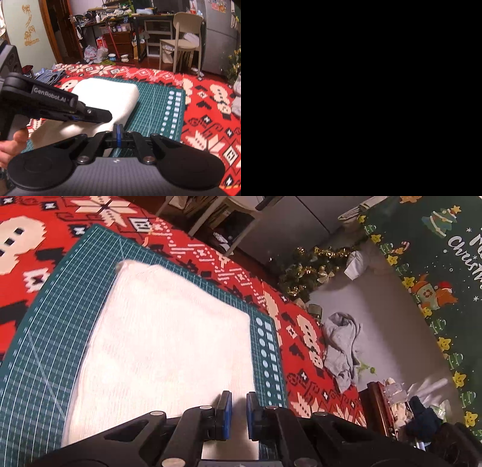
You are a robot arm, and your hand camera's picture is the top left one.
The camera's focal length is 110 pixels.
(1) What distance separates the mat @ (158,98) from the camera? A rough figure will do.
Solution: 252 millimeters
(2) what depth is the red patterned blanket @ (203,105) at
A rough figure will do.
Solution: 203 millimeters
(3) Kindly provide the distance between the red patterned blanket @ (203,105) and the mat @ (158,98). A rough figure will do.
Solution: 118 millimeters
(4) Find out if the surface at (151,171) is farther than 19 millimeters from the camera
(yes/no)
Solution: Yes
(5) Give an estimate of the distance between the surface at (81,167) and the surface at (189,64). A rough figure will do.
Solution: 1741 millimeters
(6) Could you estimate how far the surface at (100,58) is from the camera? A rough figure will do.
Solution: 1935 millimeters
